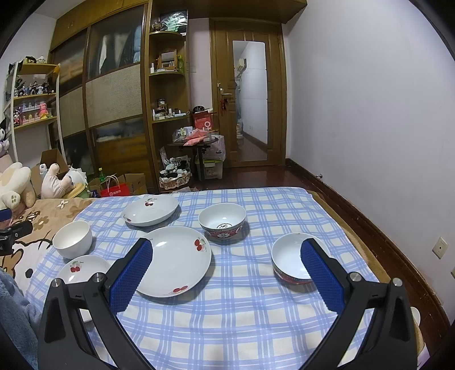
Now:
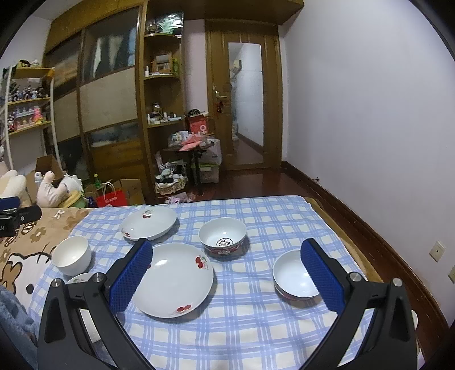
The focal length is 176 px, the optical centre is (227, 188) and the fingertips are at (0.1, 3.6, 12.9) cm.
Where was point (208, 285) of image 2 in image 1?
[205, 267]
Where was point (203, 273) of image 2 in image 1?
[201, 255]
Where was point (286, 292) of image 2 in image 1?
[285, 274]
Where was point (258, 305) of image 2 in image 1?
[256, 288]
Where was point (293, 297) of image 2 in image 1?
[292, 279]
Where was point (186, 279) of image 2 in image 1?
[184, 261]
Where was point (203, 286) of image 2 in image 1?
[200, 268]
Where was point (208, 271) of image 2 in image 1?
[206, 254]
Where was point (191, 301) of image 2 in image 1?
[188, 283]
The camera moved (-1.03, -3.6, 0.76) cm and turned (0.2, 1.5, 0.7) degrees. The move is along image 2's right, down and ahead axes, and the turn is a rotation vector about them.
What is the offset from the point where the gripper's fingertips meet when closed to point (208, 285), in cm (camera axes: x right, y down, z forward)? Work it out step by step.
Match in image 1: (205, 267)
Lens distortion: too large to triangulate
Depth by eye ≈ 29.3 cm
Right of the camera ≈ -3.6 cm
Down from the camera ≈ 18.2 cm
Offset = (right, down, depth) − fingertips = (-3.6, 18.2, 29.3) − (0.1, 3.6, 12.9) = (-3.7, 14.6, 16.4) cm
If I closed now, would that point be between the fingertips? no
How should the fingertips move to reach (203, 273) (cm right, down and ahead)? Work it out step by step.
Match in image 1: (201, 255)
Lens distortion: too large to triangulate
Depth by eye ≈ 33.2 cm
Right of the camera ≈ -4.9 cm
Down from the camera ≈ 17.5 cm
Offset = (right, down, depth) − fingertips = (-4.9, 17.5, 33.2) − (0.1, 3.6, 12.9) = (-5.0, 13.9, 20.3) cm
If I closed now, would that point be between the fingertips? no
